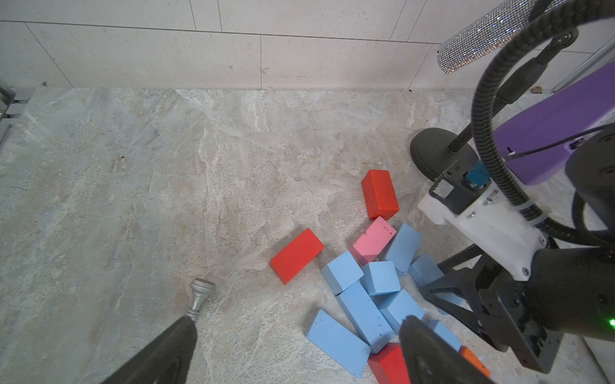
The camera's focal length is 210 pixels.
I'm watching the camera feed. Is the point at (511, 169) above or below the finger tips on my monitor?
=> Above
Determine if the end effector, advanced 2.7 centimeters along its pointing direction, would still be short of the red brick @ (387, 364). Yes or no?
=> Yes
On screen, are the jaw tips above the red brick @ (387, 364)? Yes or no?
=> Yes
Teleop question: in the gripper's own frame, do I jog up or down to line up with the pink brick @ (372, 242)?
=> Down
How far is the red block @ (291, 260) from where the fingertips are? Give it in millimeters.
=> 137 millimeters
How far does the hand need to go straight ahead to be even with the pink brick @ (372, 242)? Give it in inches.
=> 5.7 inches
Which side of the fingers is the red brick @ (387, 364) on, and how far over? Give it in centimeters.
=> 7.8 centimeters right
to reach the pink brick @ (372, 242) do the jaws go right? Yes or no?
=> Yes
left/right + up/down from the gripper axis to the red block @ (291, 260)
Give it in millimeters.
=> 8 millimeters left / 70 millimeters down
